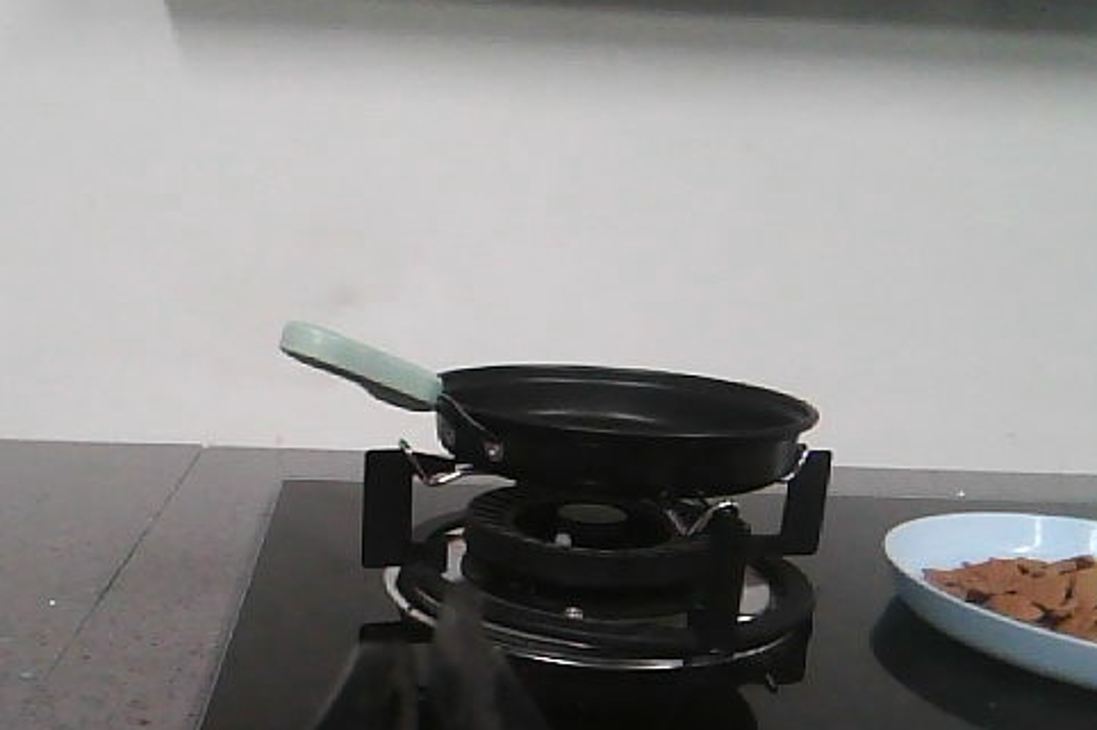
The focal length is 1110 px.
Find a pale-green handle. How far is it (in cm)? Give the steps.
Position in the image: (356, 362)
Endpoints: (283, 334), (438, 399)
Size in pixels = sqrt((438 - 283)**2 + (399 - 334)**2) = 168 px
True size ~ 6.2 cm
Depth = focal length * true size / size in pixels = 1110 * 6.2 / 168 = 41.0 cm
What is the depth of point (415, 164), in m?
0.701
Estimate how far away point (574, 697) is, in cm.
38.8
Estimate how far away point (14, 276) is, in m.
0.707
